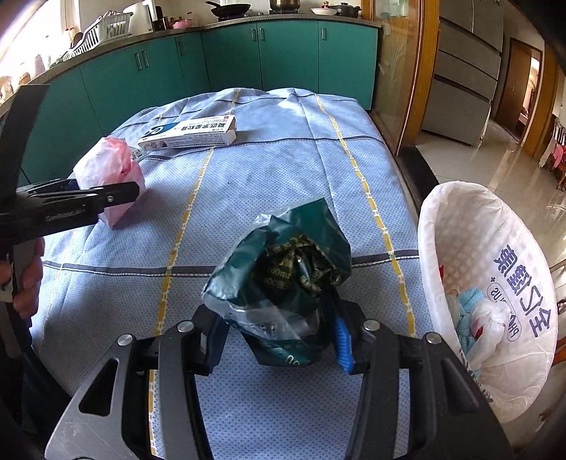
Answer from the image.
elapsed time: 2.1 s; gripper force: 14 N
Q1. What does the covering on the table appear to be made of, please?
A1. It appears to be made of blue denim-like fabric with yellow stitching.

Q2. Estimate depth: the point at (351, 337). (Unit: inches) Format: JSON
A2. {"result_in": 2.7}

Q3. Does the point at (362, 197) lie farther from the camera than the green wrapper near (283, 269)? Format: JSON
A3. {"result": true}

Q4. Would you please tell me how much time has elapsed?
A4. 2.1 seconds have elapsed.

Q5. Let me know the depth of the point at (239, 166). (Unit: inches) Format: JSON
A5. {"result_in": 8.4}

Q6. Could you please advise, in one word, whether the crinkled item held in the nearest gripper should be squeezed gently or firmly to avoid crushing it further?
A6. Gently.

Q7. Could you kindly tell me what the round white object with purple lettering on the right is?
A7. It appears to be an open bin or bag with some crumpled items inside.

